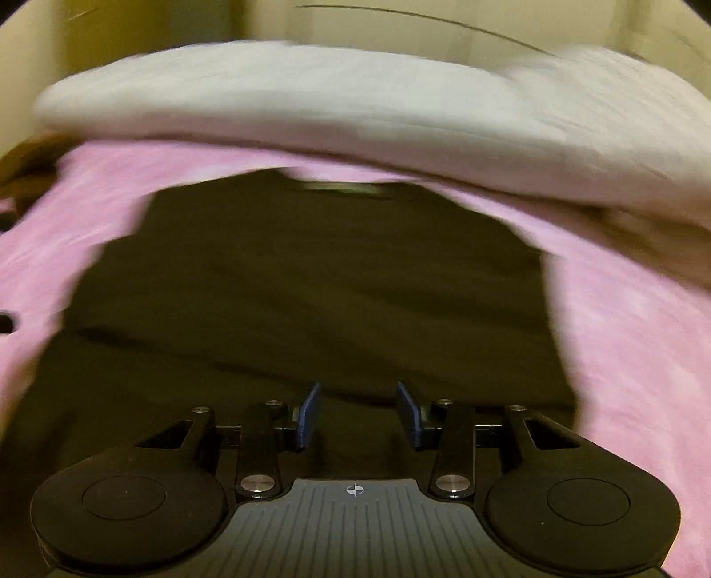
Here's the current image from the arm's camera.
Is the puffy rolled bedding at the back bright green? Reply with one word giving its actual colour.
White
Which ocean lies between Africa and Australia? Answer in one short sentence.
The Indian Ocean lies between Africa and Australia.
Camera-to-point at (355, 357) range?
22.3 cm
Of the duvet @ (289, 98) and the point at (171, 76), which lies nearer to the camera?
the duvet @ (289, 98)
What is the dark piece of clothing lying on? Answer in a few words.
a pink cloth surface
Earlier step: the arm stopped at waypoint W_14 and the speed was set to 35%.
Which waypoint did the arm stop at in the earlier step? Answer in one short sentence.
The arm stopped at waypoint W_14.
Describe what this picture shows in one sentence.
A two-fingered gripper is held over a dark garment spread on pink fabric, with puffy bedding behind it.
If you measured straight from the duvet @ (289, 98) to the point at (355, 357) with a ruler, what would you get?
39.2 cm
I want the one farther from the camera, the point at (225, 348) or the point at (97, 185).
the point at (97, 185)
